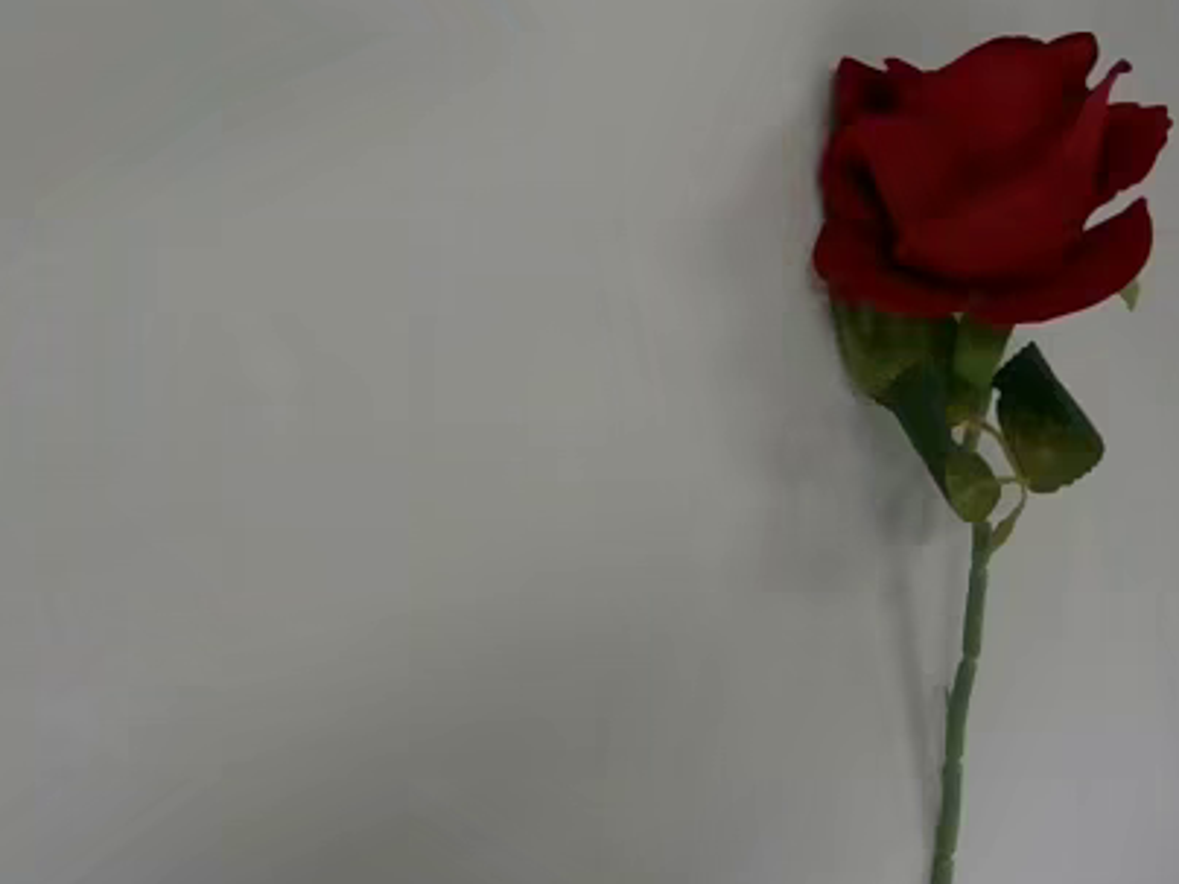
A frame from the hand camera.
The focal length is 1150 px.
[request] Quick check: width of the deep-red fabric rose? In cm, please.
[reply] 7.6 centimeters
[request] For the smooth green plastic stem and the deep-red fabric rose, whose distance to the camera is larger?
[reply] the smooth green plastic stem
